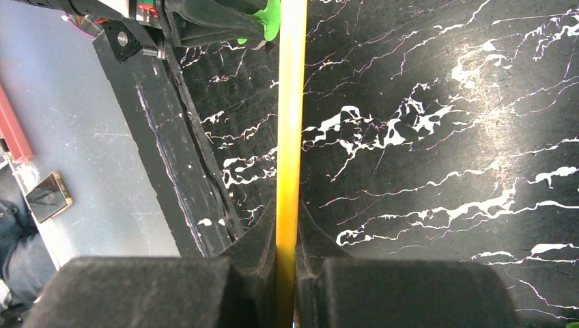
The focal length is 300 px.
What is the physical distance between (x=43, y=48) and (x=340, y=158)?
0.589m

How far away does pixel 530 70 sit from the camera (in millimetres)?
250

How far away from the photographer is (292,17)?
0.073 meters

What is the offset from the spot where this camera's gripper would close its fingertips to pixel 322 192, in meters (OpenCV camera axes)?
(0.048, 0.013, 0.214)

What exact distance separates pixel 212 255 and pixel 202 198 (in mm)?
97

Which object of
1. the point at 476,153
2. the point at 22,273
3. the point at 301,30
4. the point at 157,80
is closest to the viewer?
the point at 301,30

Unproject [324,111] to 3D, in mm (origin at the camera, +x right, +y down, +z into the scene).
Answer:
(39, -64, 337)

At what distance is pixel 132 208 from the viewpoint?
537mm

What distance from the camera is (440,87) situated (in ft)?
0.924

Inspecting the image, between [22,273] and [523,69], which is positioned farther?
[22,273]

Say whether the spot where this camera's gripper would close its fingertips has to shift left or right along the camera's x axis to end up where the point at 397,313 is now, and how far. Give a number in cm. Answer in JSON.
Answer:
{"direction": "right", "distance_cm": 1.9}

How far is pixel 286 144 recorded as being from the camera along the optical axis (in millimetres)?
81

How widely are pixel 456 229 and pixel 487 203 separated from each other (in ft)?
0.131

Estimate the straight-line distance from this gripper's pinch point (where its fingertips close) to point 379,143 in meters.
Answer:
0.204

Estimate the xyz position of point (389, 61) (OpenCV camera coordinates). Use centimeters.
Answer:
(10.0, -10.6, 29.5)

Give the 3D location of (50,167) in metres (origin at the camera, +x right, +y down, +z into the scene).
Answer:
(-0.514, 0.002, 0.629)

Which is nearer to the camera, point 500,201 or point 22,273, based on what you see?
point 500,201

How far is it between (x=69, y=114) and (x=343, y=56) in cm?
53.2

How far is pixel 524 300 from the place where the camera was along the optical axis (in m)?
0.294

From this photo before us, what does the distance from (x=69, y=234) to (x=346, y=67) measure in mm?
709

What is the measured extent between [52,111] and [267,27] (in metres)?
0.561

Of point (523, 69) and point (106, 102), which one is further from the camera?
point (106, 102)

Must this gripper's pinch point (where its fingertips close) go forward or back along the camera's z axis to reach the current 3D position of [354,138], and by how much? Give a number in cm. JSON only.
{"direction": "forward", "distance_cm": 18.1}

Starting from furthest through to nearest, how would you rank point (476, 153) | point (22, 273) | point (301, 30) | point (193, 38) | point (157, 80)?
point (22, 273) → point (157, 80) → point (476, 153) → point (193, 38) → point (301, 30)

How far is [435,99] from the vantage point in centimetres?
28.6

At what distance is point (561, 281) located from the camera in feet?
0.910

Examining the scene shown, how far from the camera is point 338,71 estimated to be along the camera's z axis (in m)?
0.320
